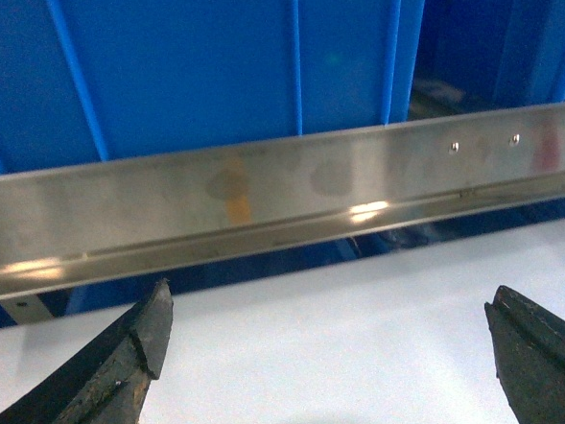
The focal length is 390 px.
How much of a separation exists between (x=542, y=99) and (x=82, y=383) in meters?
0.375

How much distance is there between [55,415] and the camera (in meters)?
0.062

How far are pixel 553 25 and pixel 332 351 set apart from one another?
1.027ft

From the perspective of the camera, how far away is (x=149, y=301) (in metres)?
0.088

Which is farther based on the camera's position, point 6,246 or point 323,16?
point 6,246

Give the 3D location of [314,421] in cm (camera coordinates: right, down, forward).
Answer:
(2.4, 16.2, 29.2)

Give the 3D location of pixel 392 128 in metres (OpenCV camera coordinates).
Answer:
(0.083, -0.063, 0.288)

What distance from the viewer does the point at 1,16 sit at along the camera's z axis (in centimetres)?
21.3

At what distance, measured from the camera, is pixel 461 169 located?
328 mm

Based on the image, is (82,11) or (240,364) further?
(240,364)

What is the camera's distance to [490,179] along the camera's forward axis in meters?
0.343

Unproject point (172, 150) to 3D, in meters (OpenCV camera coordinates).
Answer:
(-0.076, -0.043, 0.270)

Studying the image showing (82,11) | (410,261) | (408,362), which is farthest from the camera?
(410,261)

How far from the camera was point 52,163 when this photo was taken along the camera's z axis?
0.261 metres

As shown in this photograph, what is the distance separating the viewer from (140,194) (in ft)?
0.903

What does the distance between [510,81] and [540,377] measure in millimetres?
310

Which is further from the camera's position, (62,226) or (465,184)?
(465,184)

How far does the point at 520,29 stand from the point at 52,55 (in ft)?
1.081

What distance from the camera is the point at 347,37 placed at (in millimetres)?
251

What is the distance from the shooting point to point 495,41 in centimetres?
31.8

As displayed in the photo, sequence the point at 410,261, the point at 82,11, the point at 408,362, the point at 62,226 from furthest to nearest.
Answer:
the point at 410,261 → the point at 408,362 → the point at 62,226 → the point at 82,11

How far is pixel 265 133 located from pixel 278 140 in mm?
11

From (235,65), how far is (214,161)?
0.066 metres
